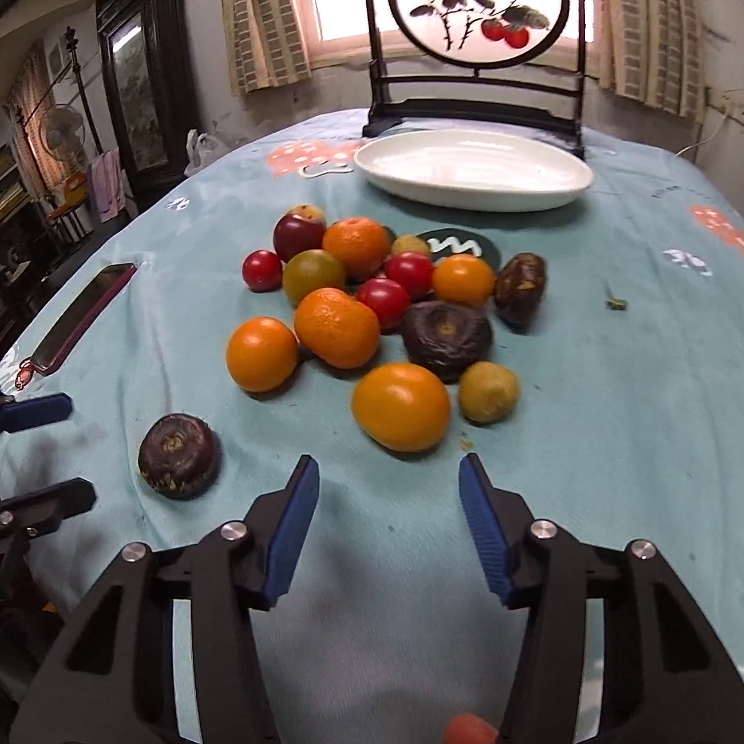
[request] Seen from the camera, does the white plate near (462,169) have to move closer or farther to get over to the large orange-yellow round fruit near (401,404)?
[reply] closer
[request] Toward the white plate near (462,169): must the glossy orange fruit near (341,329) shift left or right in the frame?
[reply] right
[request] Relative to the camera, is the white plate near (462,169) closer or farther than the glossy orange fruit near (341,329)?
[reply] farther
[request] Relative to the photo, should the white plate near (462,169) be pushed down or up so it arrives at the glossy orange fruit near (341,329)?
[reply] down
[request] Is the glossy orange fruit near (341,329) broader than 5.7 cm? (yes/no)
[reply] no
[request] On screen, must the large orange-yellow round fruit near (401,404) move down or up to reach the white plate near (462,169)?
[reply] up
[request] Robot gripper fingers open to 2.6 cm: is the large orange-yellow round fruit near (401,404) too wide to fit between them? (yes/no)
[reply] yes
